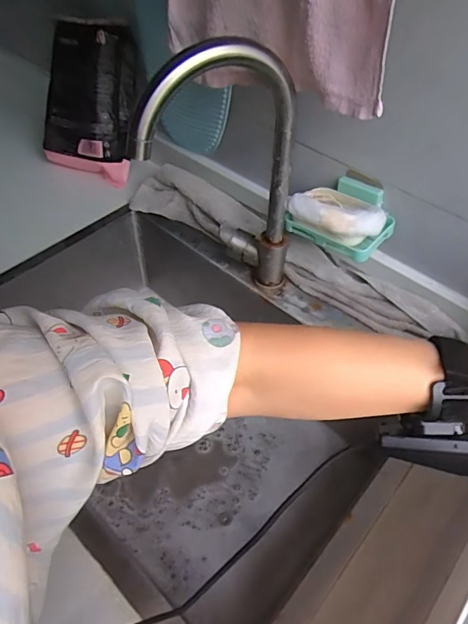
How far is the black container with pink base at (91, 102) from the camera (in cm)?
79.1
